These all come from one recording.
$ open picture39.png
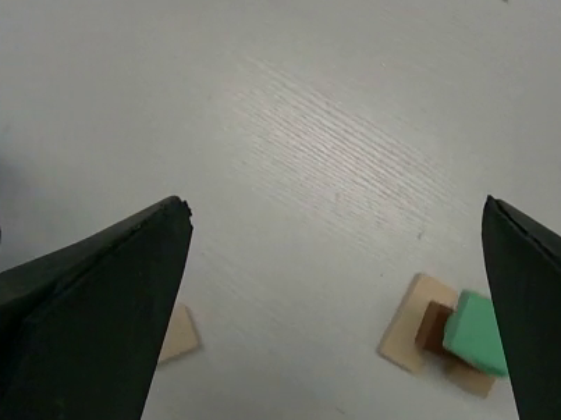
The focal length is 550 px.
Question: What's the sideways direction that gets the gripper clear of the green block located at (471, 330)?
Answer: left

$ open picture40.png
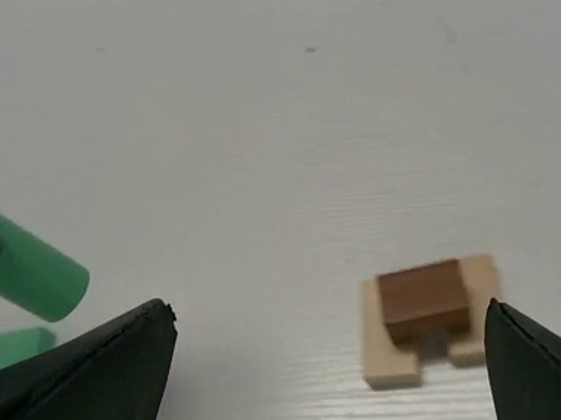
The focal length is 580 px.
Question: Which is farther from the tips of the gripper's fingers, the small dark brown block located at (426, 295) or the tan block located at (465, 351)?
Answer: the tan block

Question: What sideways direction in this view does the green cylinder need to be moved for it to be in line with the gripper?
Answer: right

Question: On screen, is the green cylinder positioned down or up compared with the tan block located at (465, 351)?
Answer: up

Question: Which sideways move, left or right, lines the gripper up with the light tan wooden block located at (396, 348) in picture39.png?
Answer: right

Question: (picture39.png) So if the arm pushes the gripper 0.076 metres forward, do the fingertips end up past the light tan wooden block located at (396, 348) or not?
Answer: yep

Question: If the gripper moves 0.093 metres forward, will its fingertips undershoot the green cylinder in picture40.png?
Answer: nope

